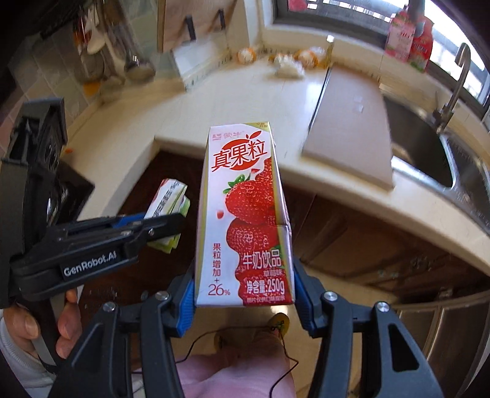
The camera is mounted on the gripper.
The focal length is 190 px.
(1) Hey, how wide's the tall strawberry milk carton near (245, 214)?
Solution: 1.9in
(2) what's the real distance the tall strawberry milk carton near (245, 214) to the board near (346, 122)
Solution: 12.6in
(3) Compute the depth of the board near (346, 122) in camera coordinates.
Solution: 11.6in
